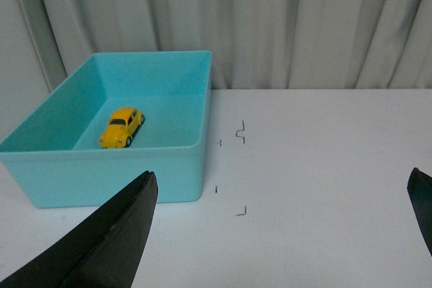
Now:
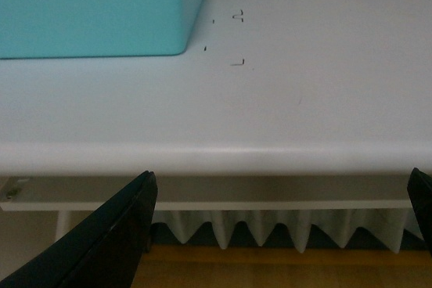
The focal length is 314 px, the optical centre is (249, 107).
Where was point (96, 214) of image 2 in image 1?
on the gripper
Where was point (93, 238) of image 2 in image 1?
on the gripper
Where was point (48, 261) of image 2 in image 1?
on the gripper
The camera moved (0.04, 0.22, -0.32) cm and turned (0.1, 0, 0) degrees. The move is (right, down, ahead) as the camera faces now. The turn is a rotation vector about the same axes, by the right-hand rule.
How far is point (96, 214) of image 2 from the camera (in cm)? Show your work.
Same point in image 1: it moves with the camera, so can't triangulate
Estimated depth ≈ 7.7 cm
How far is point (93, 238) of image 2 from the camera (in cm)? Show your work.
Same point in image 1: it moves with the camera, so can't triangulate
Estimated depth ≈ 7.0 cm
